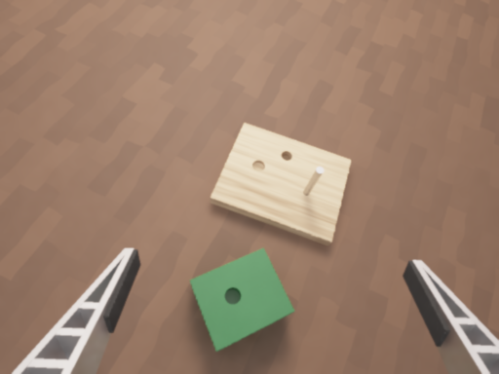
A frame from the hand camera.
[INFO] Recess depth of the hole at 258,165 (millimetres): 5 mm
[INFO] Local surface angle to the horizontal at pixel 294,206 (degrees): 0 deg
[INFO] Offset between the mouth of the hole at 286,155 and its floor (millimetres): 9 mm
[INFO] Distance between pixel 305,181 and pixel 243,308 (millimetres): 131 mm
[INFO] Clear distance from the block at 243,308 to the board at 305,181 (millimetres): 32 mm
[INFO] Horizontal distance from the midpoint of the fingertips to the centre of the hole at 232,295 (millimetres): 9 mm
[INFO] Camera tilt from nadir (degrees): 27 deg
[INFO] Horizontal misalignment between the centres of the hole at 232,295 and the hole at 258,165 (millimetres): 124 mm
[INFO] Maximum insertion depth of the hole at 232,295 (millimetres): 10 mm
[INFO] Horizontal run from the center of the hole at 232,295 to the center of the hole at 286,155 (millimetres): 144 mm
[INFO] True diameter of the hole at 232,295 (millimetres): 12 mm
